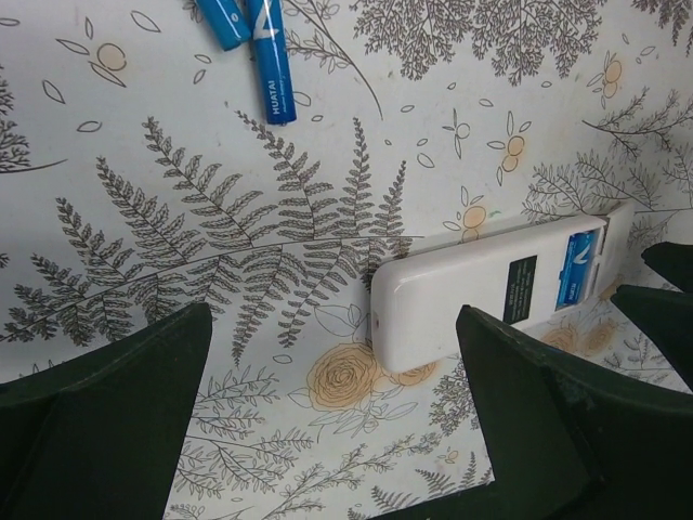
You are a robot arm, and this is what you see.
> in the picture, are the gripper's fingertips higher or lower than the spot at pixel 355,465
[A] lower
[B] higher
B
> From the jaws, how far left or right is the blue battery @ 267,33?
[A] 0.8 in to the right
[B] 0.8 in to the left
B
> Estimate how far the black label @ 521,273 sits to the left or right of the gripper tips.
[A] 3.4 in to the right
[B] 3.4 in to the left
A
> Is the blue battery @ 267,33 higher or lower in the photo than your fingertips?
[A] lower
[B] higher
B
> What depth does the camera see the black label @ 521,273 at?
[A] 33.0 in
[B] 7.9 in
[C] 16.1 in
B
